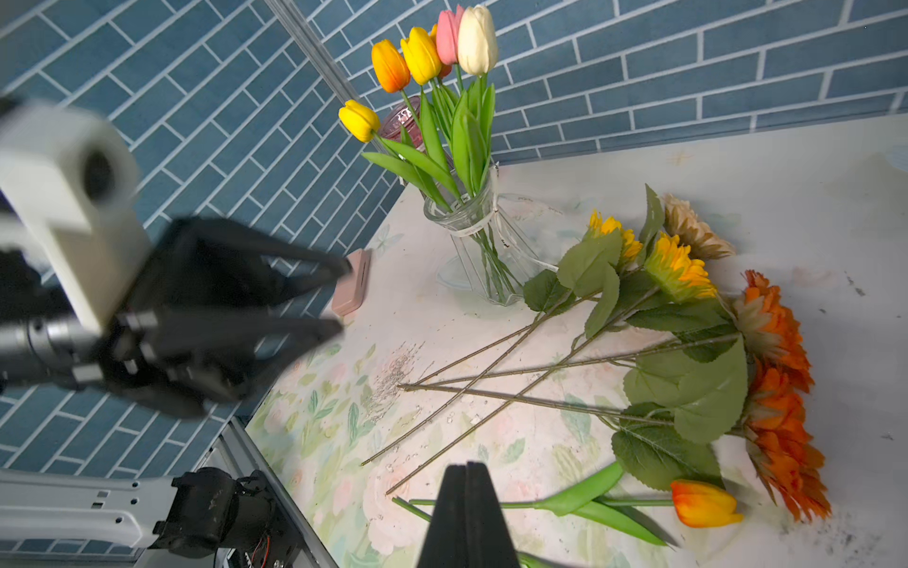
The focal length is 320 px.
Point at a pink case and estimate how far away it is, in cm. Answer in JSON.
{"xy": [348, 304], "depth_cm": 68.0}
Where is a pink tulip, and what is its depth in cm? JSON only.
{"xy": [449, 22], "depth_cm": 29.1}
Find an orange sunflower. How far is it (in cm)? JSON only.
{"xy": [767, 324], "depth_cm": 26.3}
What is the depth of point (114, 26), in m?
0.51
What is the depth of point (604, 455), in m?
0.33
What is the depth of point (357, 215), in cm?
86.1
